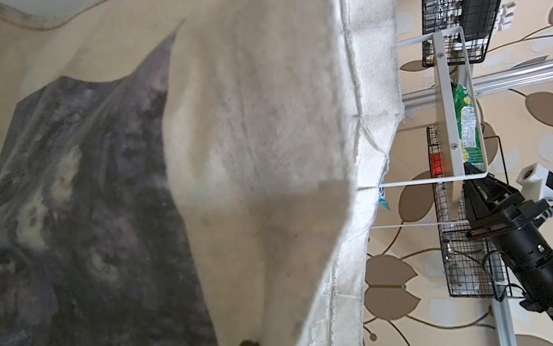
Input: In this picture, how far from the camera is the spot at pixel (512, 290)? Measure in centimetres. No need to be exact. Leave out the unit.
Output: 71
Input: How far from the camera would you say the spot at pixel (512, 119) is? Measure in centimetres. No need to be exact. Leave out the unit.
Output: 83
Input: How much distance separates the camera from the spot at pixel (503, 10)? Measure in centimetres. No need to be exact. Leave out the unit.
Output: 45
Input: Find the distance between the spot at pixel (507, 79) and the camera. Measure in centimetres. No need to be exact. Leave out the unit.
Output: 84
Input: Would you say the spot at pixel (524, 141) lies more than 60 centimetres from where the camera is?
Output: yes
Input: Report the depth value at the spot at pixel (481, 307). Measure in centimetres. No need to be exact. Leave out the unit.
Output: 74
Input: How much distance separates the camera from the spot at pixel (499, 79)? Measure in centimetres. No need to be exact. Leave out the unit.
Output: 84
